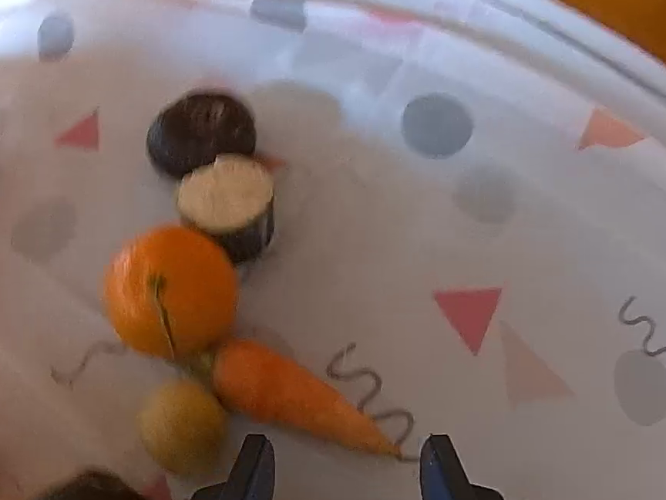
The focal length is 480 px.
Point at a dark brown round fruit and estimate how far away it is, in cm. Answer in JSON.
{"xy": [200, 129], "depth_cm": 16.6}
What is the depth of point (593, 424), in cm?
15.3
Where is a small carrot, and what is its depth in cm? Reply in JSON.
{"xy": [260, 383], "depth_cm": 13.4}
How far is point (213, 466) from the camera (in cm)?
13.4
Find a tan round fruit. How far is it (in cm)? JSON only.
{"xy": [183, 421], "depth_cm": 12.4}
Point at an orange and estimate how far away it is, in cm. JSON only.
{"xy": [169, 288], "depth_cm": 12.9}
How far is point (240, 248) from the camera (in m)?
0.16
